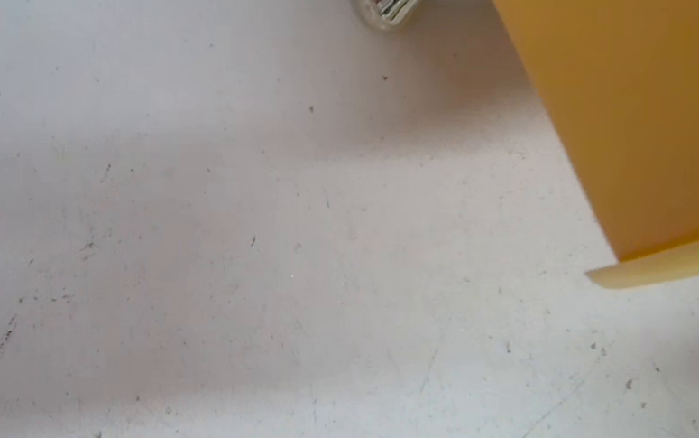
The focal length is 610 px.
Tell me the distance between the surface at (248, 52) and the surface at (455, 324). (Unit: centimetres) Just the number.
13.4
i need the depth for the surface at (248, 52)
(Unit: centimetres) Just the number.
25.3
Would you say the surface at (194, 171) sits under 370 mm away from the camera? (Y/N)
Y.
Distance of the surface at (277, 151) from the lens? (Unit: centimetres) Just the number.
24.6
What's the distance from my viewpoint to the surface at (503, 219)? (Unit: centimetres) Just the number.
26.7
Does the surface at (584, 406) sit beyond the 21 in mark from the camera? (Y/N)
N.
